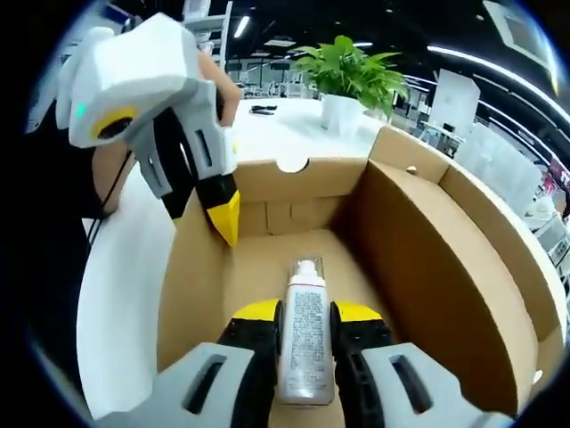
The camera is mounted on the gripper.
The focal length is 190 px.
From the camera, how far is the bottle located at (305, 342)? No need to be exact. 9 cm
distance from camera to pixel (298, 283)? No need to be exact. 11 cm
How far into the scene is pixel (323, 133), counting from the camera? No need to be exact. 55 cm
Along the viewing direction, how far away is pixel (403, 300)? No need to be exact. 13 cm
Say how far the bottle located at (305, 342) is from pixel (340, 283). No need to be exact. 9 cm
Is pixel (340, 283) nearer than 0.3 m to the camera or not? yes
